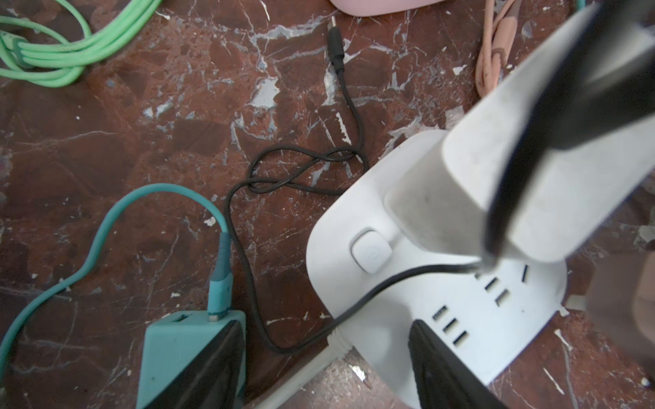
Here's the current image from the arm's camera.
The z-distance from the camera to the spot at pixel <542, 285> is 10.0 centimetres.
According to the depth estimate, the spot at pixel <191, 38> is 14.3 centimetres from the camera.
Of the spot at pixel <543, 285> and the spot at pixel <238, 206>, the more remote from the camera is the spot at pixel <238, 206>.
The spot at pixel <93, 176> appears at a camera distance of 13.4 centimetres.
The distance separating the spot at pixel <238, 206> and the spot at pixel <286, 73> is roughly 8.1 centimetres.
